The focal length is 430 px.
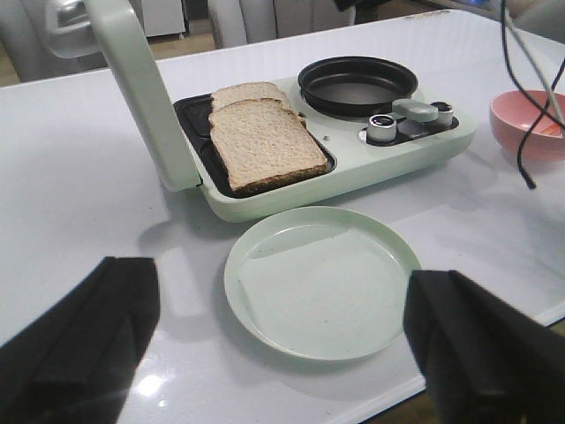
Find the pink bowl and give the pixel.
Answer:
[528, 120]

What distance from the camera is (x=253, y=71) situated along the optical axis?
0.835m

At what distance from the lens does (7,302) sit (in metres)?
0.412

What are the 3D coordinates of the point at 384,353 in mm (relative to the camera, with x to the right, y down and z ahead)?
(83, 133, 359)

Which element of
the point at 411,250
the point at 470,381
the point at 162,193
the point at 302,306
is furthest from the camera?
the point at 162,193

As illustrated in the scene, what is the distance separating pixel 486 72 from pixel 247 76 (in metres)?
0.444

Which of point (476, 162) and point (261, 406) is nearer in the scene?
point (261, 406)

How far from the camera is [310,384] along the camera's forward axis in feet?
1.114

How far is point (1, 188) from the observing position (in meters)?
0.557

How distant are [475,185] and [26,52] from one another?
147.7 centimetres

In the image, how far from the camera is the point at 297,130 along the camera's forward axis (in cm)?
49.1

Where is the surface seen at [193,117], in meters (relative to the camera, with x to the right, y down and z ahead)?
(-0.119, -0.099, 0.576)

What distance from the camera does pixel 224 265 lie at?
43.9 cm

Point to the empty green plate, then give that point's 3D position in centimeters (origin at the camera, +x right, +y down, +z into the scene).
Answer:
[323, 279], at (3.9, 8.4, 41.7)

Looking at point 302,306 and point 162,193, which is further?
point 162,193

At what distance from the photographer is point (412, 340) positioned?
9.9 centimetres

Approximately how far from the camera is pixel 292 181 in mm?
452

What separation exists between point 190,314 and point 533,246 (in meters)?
0.354

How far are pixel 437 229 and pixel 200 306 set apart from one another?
0.265 meters
